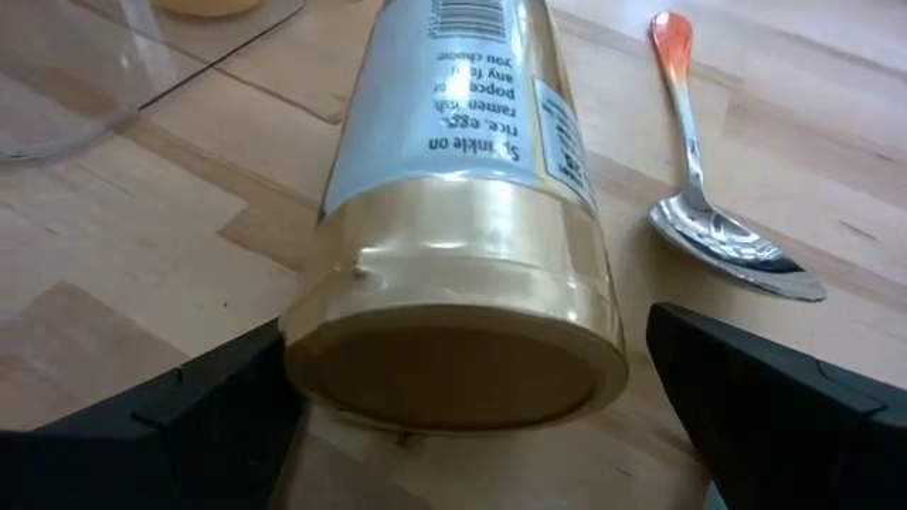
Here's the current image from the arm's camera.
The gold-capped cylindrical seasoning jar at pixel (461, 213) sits 45 millimetres from the gripper's fingertips.
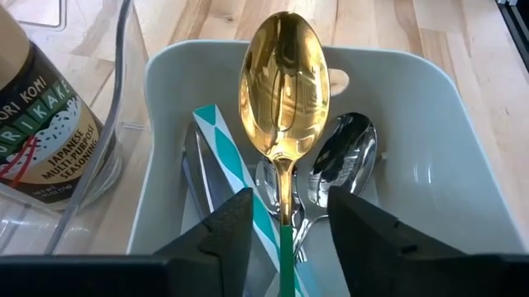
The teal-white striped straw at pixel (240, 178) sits 37 millimetres from the gripper's fingertips.
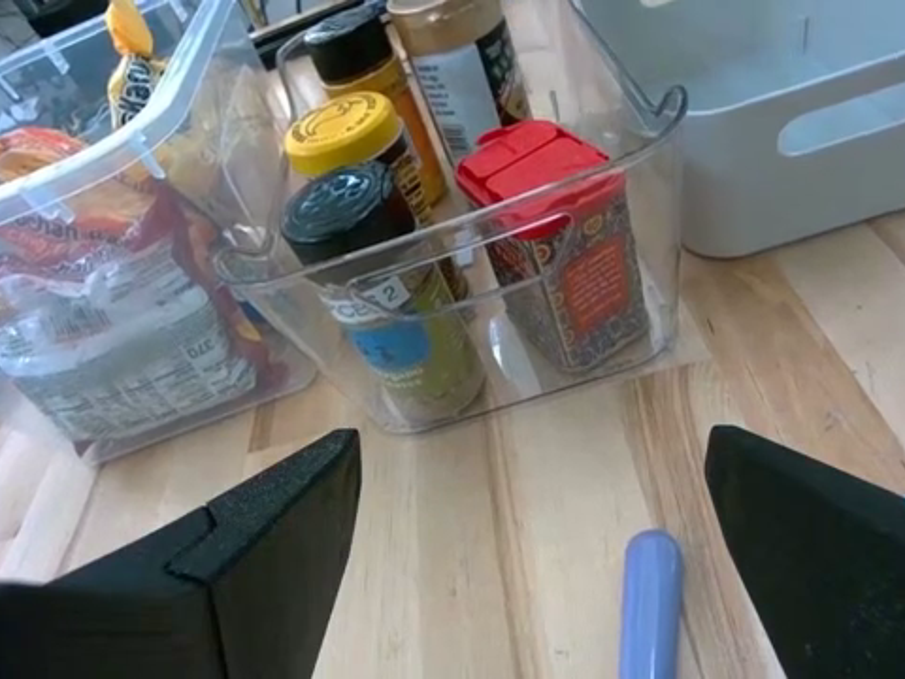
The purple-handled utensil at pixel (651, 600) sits 106 millimetres from the gripper's fingertips.
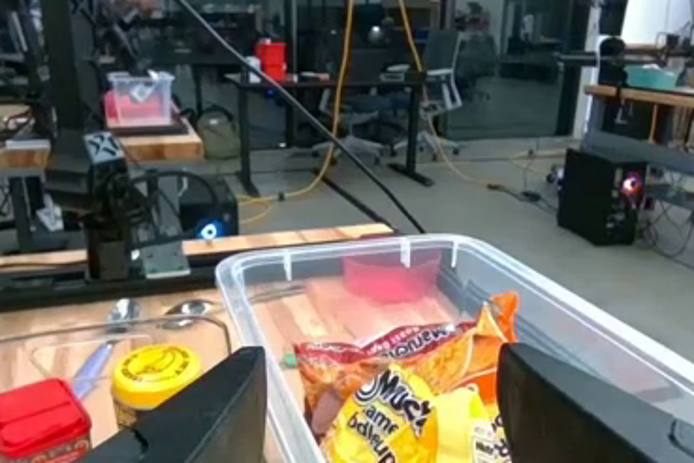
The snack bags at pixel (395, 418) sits 166 millimetres from the gripper's fingertips.
